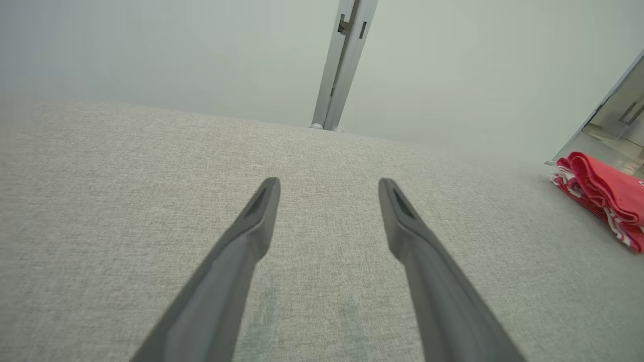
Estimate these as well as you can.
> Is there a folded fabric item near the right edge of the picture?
Yes, a folded fabric item is visible near the right edge.
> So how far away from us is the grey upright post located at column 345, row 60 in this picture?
0.579 metres.
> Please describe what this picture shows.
The picture shows two dark gripper fingers above a light grey, textured surface, with a folded red and white cloth at the right and a pale background containing a grey metal upright.
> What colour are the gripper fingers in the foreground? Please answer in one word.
Grey
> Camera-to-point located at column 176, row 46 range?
0.486 metres.
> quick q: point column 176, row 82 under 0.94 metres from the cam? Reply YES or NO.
YES.
